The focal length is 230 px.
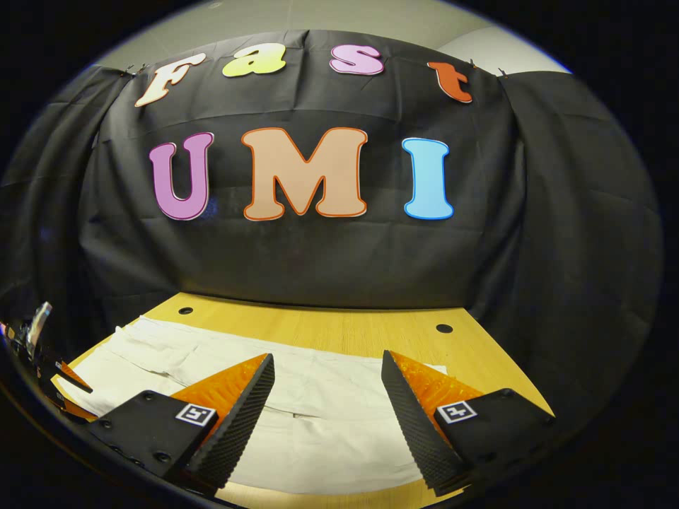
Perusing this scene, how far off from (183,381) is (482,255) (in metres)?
0.94

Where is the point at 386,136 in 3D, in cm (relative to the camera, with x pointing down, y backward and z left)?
(-41.2, -60.4, -14.9)

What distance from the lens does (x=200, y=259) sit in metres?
0.68

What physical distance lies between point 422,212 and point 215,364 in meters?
0.72

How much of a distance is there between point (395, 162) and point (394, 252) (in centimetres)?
31.6

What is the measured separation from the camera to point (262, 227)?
2.124ft

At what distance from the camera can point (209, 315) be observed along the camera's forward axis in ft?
2.09

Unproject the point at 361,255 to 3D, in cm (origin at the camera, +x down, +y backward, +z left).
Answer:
(0.3, -68.3, -6.8)

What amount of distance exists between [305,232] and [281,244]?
8.5cm

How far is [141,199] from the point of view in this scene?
540 millimetres

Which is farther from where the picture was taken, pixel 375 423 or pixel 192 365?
pixel 192 365

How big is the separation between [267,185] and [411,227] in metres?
0.45

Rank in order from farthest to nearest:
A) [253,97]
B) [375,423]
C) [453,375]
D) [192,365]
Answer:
[253,97], [453,375], [192,365], [375,423]

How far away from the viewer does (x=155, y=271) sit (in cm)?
63.6

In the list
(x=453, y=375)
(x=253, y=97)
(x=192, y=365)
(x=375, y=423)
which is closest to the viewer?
(x=375, y=423)

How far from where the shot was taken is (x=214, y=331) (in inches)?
21.14

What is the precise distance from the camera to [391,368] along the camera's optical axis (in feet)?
0.43

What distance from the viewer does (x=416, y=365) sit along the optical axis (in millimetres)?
121

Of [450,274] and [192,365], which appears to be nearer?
[192,365]

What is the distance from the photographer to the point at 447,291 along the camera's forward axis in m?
0.72

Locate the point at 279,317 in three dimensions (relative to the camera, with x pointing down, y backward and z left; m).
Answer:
(0.227, -0.675, 0.188)

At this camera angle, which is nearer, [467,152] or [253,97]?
[253,97]

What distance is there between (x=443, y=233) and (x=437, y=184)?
0.586 feet
